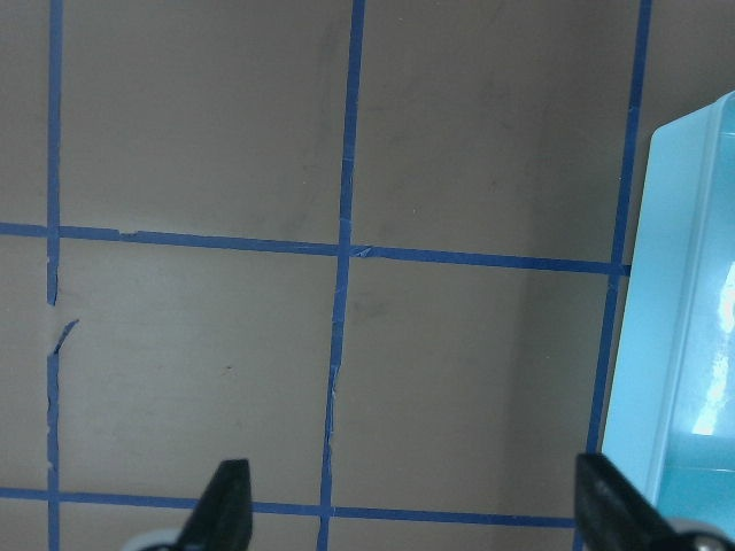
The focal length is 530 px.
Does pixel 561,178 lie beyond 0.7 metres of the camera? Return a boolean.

false

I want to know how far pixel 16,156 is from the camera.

0.444 metres

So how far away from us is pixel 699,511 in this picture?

0.433 metres

